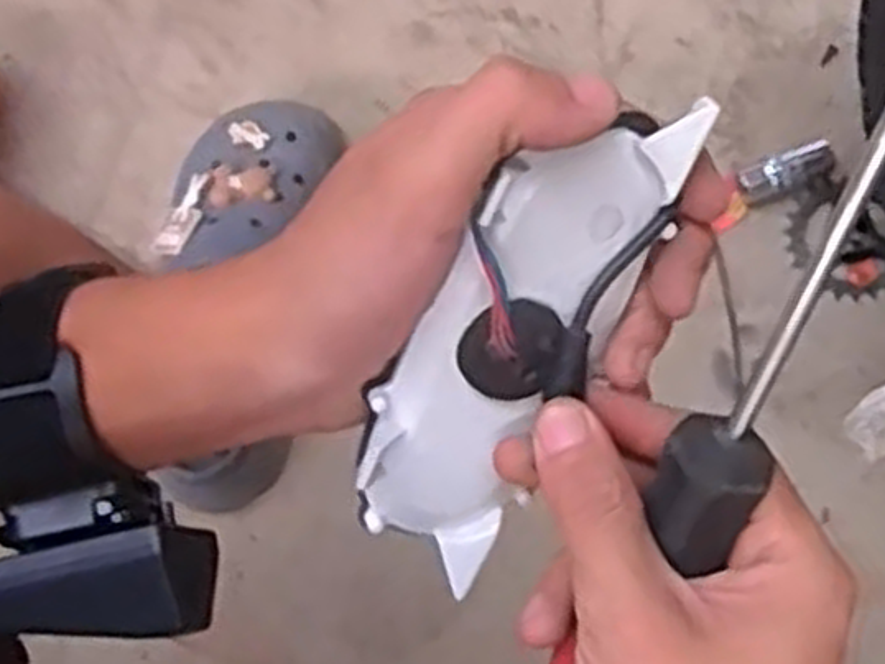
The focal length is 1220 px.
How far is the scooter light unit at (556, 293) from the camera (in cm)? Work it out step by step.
Edge pixels: (717, 103), (448, 585)
Physical size ≈ 15.1 cm
Size in the image = √((717 − 448)² + (585 − 103)²) = 552 px
Distance from the camera = focal length × physical size ÷ size in the image = 1220 × 15.1 ÷ 552 = 33.4 cm
